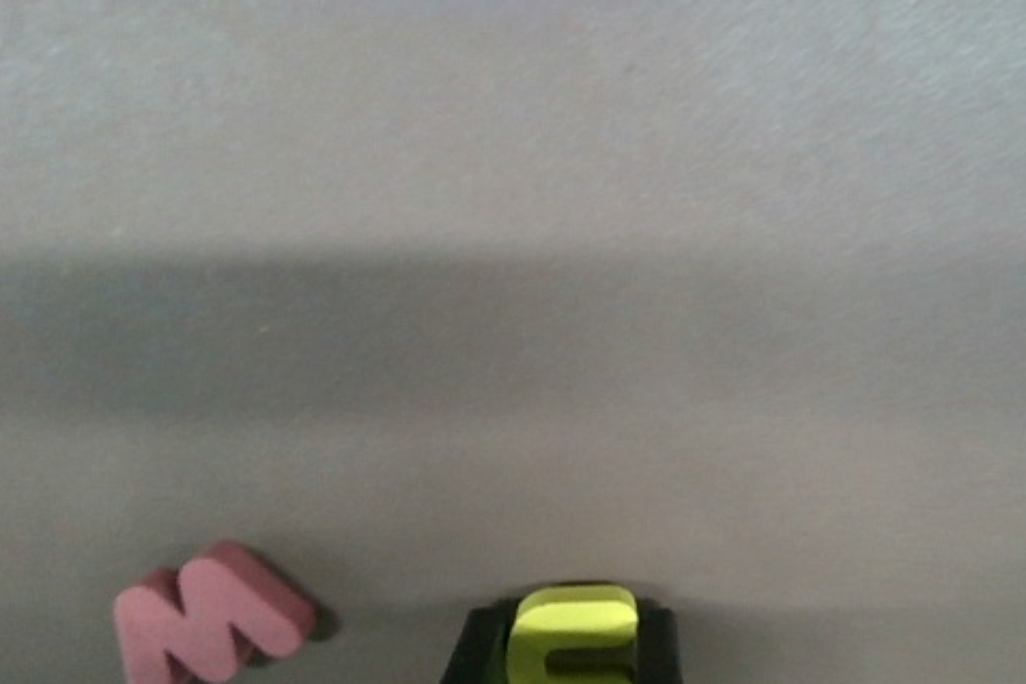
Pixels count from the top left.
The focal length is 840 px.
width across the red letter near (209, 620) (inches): 0.9
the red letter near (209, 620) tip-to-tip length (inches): 1.4
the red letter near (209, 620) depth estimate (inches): 6.1
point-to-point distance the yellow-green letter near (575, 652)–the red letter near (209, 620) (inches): 2.8
